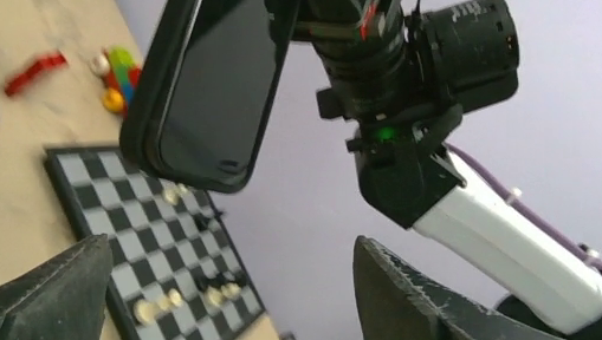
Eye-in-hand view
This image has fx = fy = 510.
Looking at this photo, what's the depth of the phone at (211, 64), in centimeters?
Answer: About 18.9 centimeters.
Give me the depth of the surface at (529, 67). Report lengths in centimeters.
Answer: About 76.3 centimeters.
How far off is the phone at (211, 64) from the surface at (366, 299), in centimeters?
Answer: About 10.6 centimeters.
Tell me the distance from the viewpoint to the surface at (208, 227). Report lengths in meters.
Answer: About 0.784 meters.
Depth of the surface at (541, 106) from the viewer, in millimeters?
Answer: About 761 millimeters.
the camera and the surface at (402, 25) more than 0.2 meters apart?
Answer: Yes.
